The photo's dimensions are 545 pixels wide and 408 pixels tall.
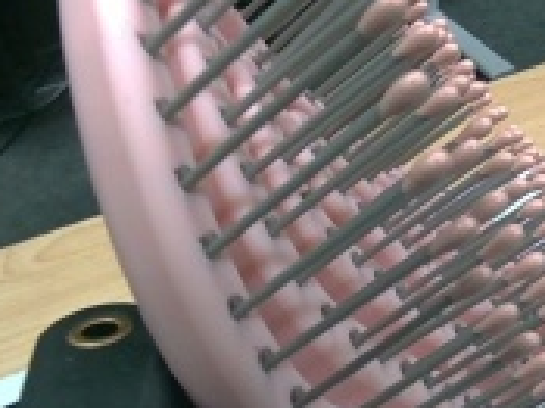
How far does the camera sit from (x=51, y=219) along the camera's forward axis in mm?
1426

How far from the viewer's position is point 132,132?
70 millimetres

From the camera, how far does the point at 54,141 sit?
1.628 meters

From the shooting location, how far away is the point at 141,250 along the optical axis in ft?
0.232

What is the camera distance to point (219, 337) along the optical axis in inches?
2.76

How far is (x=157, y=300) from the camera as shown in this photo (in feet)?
0.233

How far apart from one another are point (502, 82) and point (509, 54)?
1.266 metres

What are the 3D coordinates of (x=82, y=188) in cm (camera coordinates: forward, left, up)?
(149.2, 37.1, 2.9)

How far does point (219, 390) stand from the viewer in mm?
71

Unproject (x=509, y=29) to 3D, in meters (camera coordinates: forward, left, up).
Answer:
(1.672, -0.602, 0.451)

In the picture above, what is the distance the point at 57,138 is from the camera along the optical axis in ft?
5.382

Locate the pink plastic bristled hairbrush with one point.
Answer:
(281,207)
